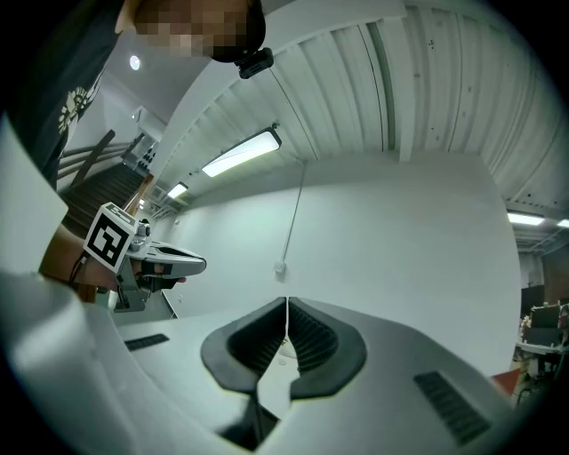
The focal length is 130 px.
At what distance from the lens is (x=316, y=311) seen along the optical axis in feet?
0.264

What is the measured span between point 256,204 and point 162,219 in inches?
228.56

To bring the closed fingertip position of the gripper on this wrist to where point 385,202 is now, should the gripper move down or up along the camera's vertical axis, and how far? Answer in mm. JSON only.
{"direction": "up", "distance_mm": 275}

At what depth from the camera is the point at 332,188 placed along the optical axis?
120.7 cm

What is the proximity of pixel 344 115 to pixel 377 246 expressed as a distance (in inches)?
45.69

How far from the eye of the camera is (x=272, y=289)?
1073 mm

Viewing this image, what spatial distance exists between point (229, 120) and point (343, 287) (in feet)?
6.426

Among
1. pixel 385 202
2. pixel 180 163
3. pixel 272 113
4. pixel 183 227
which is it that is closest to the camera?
pixel 385 202

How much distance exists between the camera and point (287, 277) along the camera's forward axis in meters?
1.058

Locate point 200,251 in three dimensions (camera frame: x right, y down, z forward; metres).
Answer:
(-1.363, 0.335, 1.912)

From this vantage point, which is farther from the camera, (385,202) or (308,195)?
(308,195)

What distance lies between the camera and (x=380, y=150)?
3.621 ft

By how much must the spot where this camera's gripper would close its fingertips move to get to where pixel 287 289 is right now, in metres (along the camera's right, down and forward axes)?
(0.020, 0.419, 0.907)

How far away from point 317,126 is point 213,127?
4.051 ft

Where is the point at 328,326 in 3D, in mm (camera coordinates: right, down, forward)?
(23, 53, 62)

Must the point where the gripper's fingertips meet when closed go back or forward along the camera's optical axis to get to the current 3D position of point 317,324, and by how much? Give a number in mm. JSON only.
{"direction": "back", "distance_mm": 36}

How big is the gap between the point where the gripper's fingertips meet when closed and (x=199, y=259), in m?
0.193

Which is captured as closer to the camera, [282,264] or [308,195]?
[282,264]

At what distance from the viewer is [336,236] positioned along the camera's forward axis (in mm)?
1003

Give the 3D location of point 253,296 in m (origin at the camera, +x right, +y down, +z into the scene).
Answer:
(-0.292, 0.604, 1.128)

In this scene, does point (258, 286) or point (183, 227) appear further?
point (183, 227)

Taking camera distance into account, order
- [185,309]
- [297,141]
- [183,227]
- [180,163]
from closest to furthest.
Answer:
[297,141] → [185,309] → [180,163] → [183,227]

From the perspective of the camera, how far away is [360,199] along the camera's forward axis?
1024 mm

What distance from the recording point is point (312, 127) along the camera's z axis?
114.3cm

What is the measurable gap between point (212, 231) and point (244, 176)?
1033 mm

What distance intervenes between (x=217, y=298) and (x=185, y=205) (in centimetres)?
334.2

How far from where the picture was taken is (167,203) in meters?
3.422
